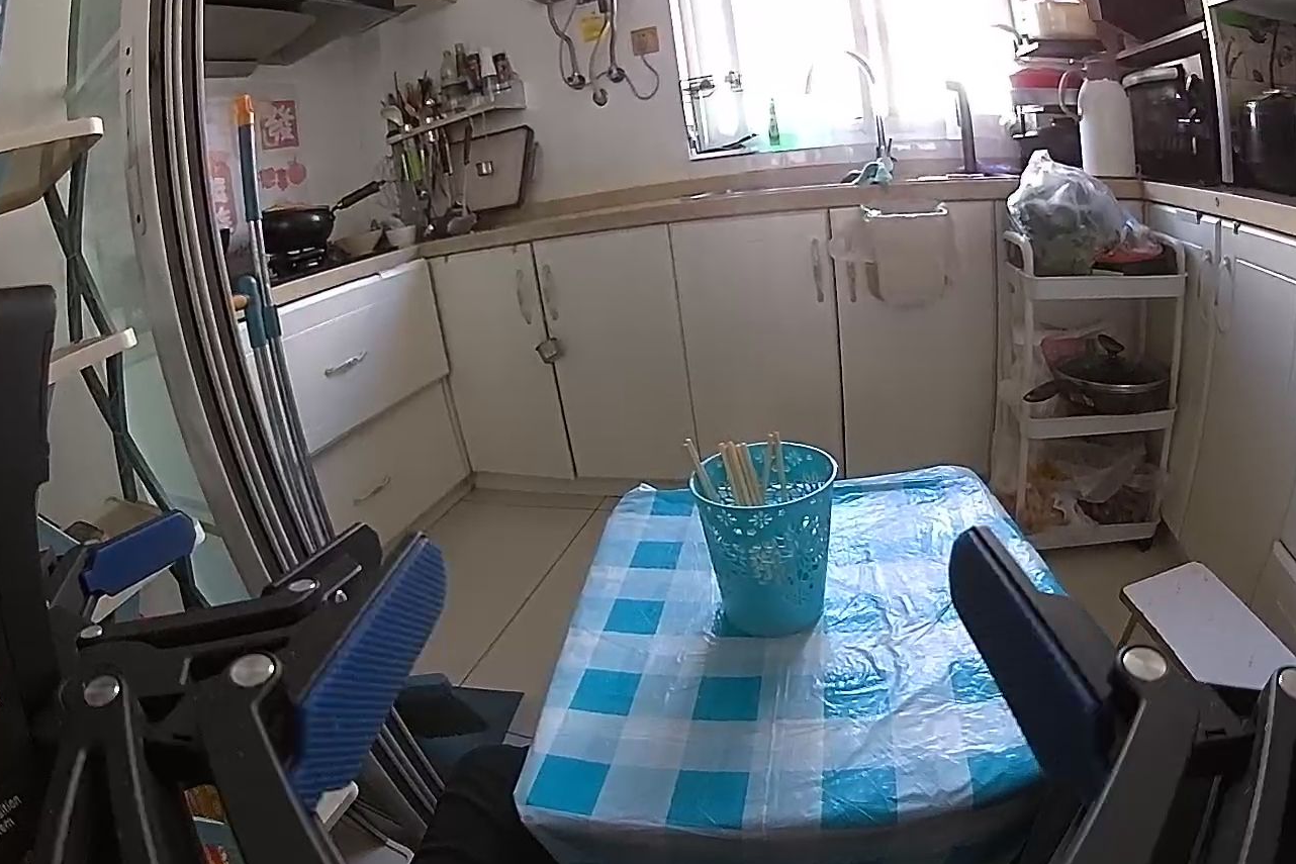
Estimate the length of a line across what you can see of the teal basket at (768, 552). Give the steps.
True span ≈ 10.6 cm
Edges: (710, 551), (828, 531)
Span in pixels = sqrt((828 - 710)^2 + (551 - 531)^2) = 120 px
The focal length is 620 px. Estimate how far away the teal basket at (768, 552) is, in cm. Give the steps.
Distance = focal length * true span / span in pixels = 620 * 10.6 / 120 = 54.8 cm
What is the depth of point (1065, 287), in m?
0.97
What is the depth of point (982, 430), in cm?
135.6
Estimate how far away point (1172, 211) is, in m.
0.94
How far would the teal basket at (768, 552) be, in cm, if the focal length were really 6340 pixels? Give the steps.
Distance = focal length * true span / span in pixels = 6340 * 10.6 / 120 = 560.0 cm
